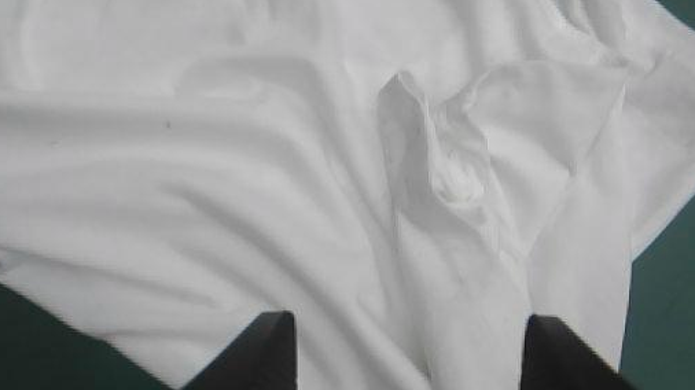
Give me the fingertip distance to the fabric near (412, 129).
[A] 5 in
[B] 9 in
-> B
